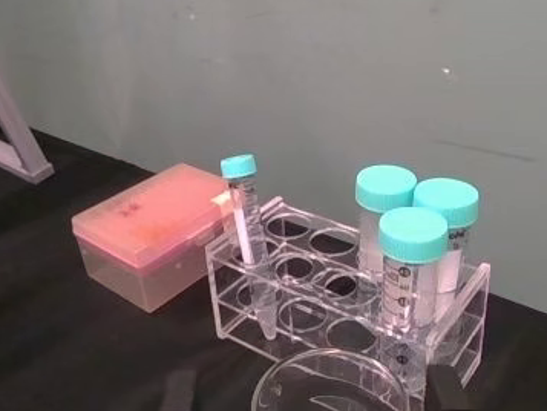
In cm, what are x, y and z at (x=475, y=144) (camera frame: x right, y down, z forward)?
(23.3, -7.0, 69.3)

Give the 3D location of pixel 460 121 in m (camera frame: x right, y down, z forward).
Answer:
(0.215, -0.097, 0.691)

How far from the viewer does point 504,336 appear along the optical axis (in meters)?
0.393

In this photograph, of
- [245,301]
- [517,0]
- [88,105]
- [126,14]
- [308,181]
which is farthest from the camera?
[88,105]

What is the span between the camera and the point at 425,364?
0.308m

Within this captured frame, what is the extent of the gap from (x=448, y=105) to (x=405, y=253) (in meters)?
0.444

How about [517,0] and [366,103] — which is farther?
[366,103]

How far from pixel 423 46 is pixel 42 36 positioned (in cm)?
81.3

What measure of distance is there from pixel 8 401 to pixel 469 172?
0.543 metres

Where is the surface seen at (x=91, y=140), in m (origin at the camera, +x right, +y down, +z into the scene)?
(-0.374, -0.135, 1.231)

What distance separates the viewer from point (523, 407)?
0.352 meters

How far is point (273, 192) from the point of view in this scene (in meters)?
0.948

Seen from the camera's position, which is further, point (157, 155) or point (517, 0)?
point (157, 155)

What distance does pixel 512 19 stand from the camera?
602mm

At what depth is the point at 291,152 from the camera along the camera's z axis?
0.882m

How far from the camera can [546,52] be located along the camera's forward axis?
1.956ft

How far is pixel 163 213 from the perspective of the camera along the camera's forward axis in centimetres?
45.5

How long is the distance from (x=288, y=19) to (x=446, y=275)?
0.537 m

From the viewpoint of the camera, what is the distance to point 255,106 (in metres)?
0.887

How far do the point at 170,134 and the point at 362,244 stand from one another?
0.745 meters

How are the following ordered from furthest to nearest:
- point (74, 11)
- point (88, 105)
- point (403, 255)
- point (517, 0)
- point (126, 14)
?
point (88, 105)
point (74, 11)
point (126, 14)
point (517, 0)
point (403, 255)

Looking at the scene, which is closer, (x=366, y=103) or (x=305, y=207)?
(x=366, y=103)

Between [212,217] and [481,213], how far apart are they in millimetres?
403
